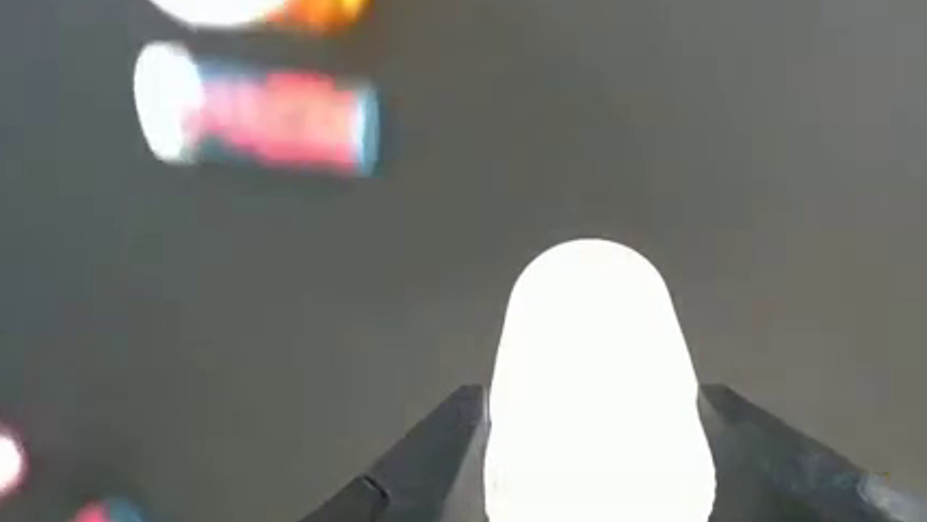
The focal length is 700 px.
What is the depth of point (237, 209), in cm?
23.0
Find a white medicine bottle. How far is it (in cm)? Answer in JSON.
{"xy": [596, 386], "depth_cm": 9.6}
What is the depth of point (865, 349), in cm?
23.3
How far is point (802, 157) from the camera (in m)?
0.219
